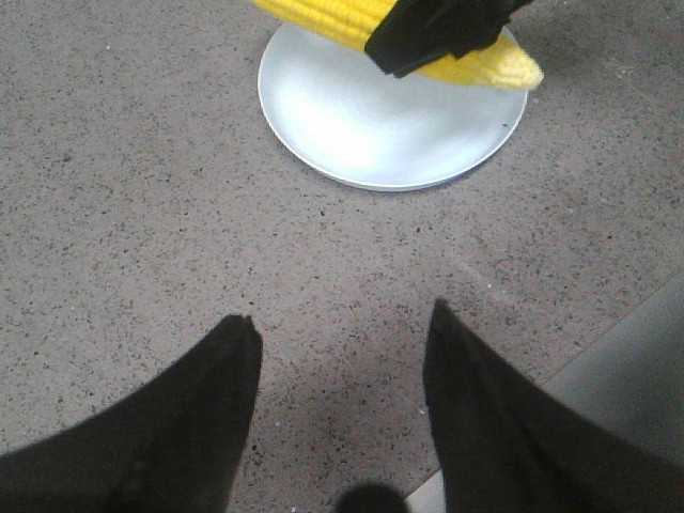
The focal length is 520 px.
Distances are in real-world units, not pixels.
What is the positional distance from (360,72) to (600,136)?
0.556 ft

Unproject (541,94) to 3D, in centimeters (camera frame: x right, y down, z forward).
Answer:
(14.0, -9.7, 37.1)

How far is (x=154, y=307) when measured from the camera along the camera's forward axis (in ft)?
1.021

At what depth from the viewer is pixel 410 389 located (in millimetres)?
284

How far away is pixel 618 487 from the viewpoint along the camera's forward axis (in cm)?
6.3

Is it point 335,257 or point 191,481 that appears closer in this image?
point 191,481

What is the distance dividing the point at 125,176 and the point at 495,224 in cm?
24.5

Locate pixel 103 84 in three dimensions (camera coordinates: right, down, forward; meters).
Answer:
(-0.179, -0.110, 0.393)

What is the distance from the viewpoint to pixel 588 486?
6.3 cm

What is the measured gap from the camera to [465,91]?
0.370 m

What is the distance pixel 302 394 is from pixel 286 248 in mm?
89

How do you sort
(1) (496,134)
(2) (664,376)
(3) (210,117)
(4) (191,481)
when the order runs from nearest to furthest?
(4) (191,481), (2) (664,376), (1) (496,134), (3) (210,117)

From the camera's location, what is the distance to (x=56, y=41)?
16.43 inches

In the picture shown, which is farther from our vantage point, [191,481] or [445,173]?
[445,173]

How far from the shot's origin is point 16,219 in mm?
343

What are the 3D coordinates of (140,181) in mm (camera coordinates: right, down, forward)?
(-136, -35, 353)

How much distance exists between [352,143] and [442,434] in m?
0.263

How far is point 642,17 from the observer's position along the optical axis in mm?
402

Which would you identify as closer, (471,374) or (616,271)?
(471,374)

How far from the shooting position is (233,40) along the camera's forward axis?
0.409 m

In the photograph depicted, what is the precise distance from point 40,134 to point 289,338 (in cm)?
23.7

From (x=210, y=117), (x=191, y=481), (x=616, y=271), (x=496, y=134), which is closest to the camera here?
(x=191, y=481)

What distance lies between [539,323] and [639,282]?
6.6cm
